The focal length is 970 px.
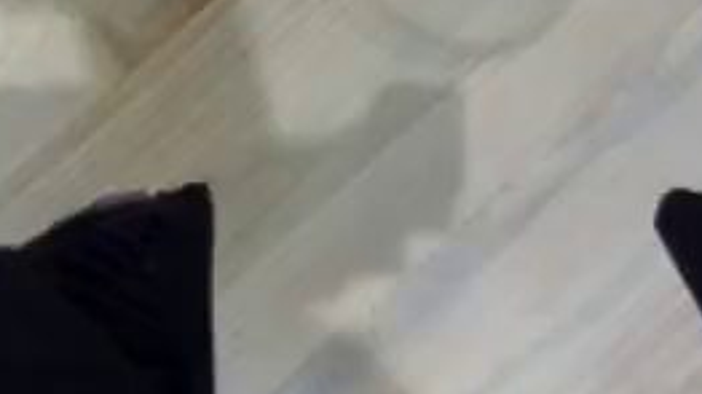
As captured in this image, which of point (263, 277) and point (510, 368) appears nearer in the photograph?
point (263, 277)

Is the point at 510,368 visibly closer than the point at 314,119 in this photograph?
No

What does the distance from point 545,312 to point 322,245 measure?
10.3 centimetres

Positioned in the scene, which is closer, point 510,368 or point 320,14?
point 320,14

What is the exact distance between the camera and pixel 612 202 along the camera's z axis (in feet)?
1.429

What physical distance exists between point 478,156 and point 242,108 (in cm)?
10.1

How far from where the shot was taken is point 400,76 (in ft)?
1.310

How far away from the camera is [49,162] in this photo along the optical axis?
36.5cm

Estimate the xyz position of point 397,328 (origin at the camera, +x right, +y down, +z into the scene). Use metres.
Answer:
(0.018, 0.054, 0.417)

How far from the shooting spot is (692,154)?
442 mm

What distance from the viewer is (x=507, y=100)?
0.414 metres

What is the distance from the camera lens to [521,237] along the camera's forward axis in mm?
426

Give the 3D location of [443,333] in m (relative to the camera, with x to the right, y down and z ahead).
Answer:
(0.038, 0.057, 0.424)

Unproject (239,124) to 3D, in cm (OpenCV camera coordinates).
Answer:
(-4.4, -2.9, 38.4)

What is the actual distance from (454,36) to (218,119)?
102 millimetres

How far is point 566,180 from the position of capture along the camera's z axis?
42.8 cm

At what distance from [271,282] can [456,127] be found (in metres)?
0.099

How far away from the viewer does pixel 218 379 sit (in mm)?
399

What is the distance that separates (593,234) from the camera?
1.428 ft

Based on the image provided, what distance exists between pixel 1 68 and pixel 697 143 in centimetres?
29.4

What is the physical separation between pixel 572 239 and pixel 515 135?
0.172ft
